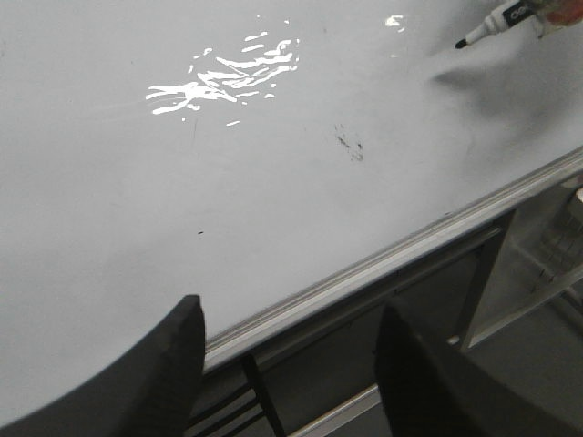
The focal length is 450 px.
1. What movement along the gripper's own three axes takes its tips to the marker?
12.6 cm right, then 8.1 cm up, then 18.0 cm forward
